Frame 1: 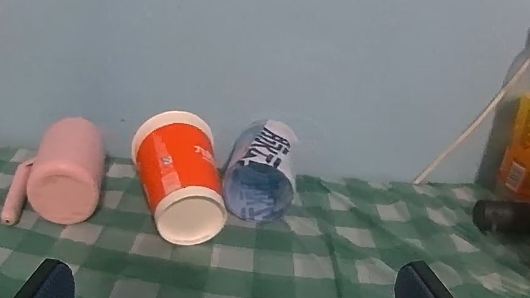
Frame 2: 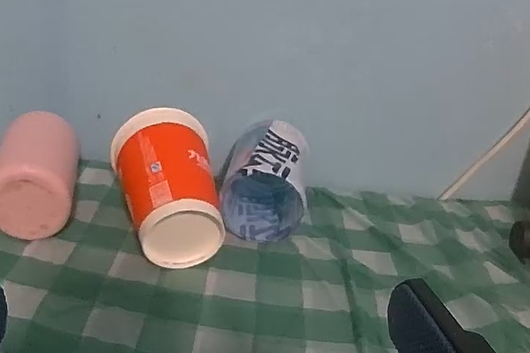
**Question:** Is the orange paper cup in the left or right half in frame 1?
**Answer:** left

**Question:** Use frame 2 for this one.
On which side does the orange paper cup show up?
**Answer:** left

